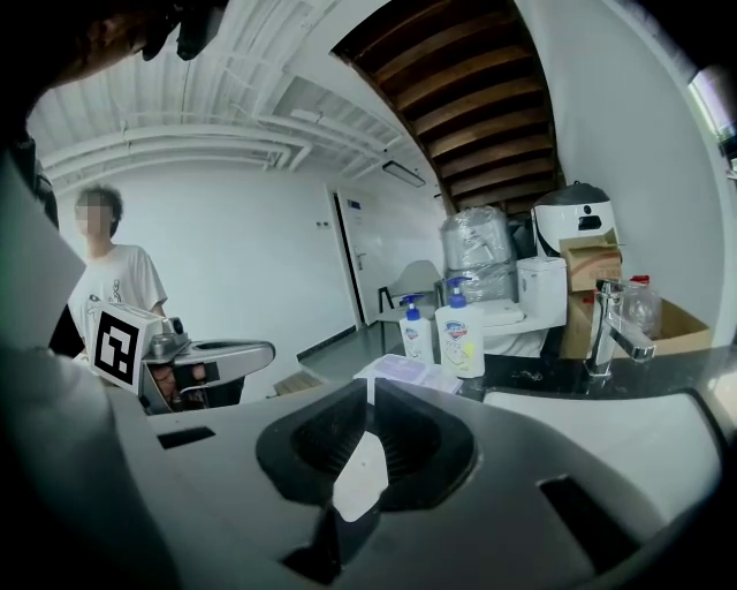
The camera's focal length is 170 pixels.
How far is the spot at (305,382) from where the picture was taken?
Approximately 1543 millimetres.
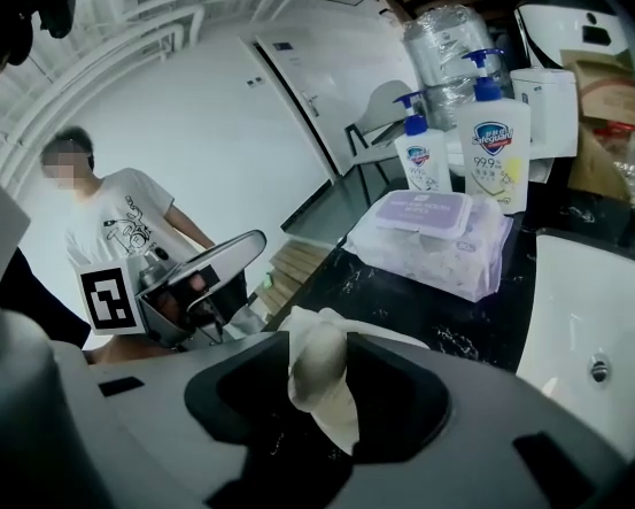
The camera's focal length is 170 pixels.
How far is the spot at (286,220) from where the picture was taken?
Approximately 1875 millimetres.
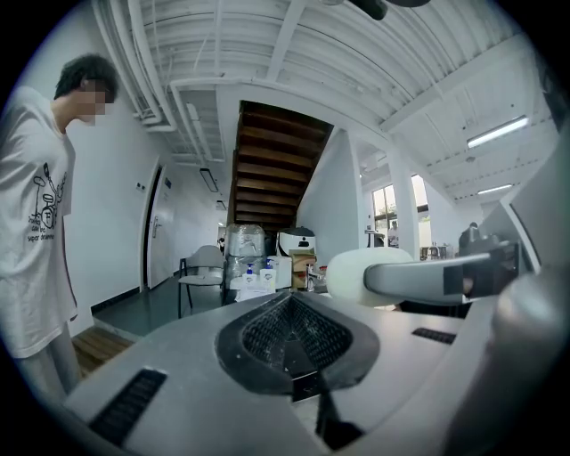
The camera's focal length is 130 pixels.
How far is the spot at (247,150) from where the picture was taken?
Approximately 1722 millimetres.
